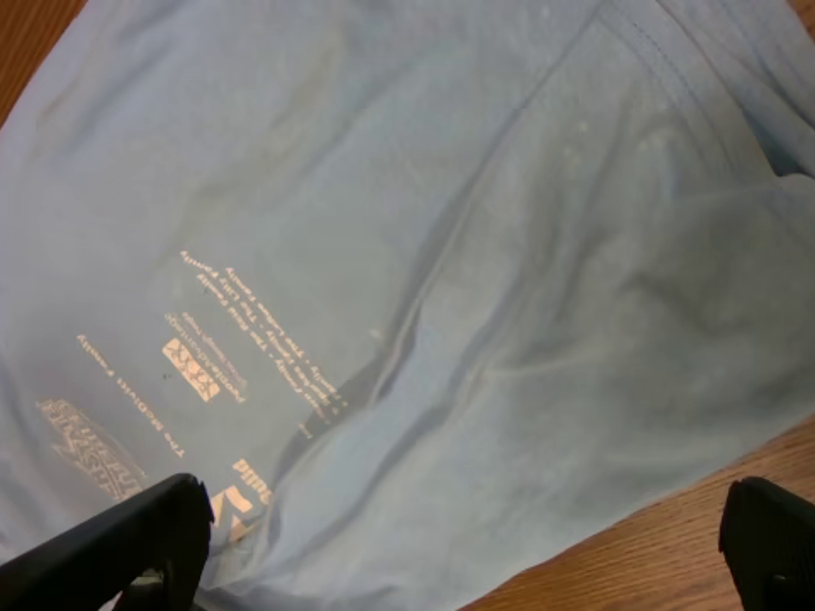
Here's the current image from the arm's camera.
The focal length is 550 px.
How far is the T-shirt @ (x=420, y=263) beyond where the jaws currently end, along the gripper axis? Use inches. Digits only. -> 6.2
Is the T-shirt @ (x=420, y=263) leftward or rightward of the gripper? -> left
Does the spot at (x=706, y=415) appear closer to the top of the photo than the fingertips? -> yes
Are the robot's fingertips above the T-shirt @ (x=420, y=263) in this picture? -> no
